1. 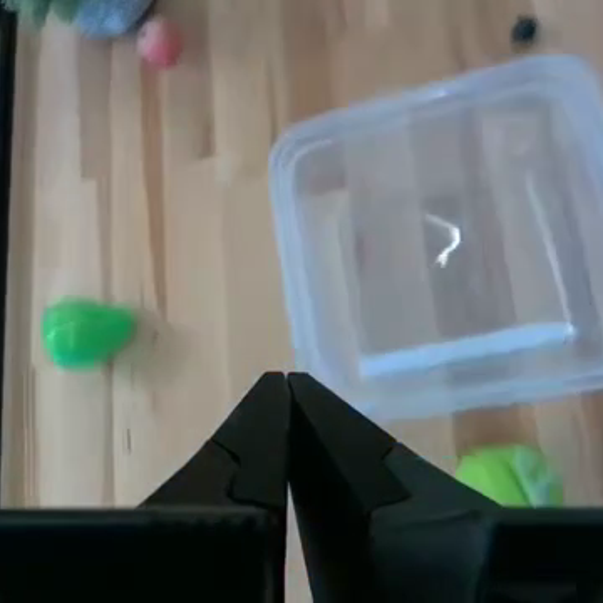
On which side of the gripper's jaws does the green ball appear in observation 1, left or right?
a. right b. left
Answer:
b. left
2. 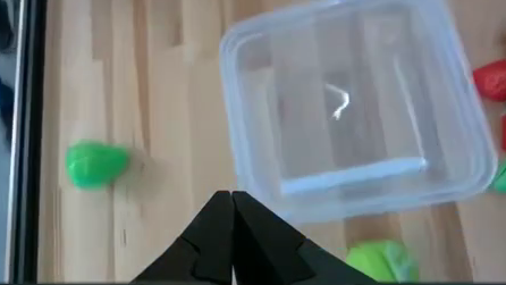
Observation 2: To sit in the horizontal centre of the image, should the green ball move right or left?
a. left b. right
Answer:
b. right
